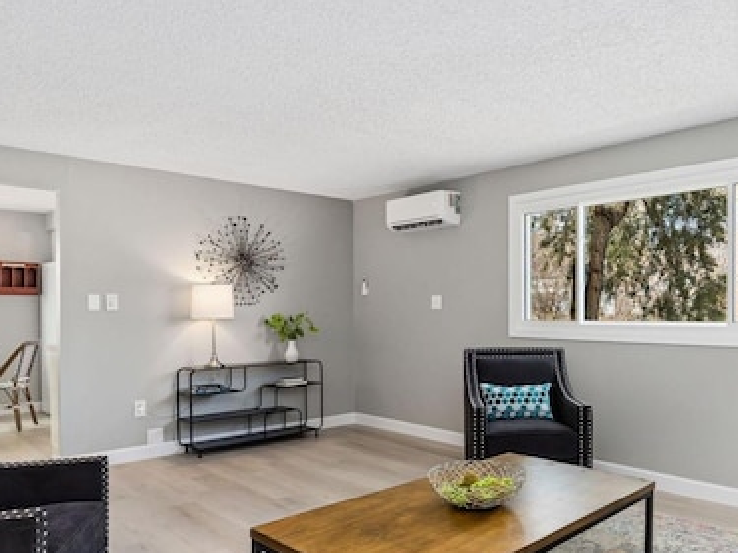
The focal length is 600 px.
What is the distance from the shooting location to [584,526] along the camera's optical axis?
6.29 ft

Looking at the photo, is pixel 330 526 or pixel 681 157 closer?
pixel 330 526

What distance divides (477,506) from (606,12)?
1.90 m

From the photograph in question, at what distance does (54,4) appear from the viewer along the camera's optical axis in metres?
2.52

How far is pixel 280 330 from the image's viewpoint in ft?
18.3

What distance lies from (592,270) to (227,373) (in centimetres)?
328

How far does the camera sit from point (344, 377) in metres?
6.12

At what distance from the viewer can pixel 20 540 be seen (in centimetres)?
164

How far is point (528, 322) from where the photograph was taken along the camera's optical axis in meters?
4.47

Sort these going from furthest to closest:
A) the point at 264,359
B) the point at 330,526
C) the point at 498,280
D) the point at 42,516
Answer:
the point at 264,359, the point at 498,280, the point at 330,526, the point at 42,516

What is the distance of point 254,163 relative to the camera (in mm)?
4836

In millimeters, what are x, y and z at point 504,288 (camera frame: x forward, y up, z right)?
(4625, -95, 1085)

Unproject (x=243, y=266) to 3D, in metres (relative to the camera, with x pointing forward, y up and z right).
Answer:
(5.58, 0.07, -1.07)

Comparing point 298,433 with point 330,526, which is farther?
point 298,433

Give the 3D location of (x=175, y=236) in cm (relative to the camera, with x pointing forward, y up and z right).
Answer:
(525, 30, -152)

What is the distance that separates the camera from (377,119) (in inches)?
144

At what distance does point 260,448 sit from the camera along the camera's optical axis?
199 inches

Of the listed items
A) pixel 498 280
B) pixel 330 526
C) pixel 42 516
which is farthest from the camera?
pixel 498 280

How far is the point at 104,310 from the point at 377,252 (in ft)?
7.71

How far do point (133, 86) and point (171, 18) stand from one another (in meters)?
0.86

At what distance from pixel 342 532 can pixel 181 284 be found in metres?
3.72

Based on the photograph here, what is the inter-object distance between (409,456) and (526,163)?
8.06 feet

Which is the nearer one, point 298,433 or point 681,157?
point 681,157
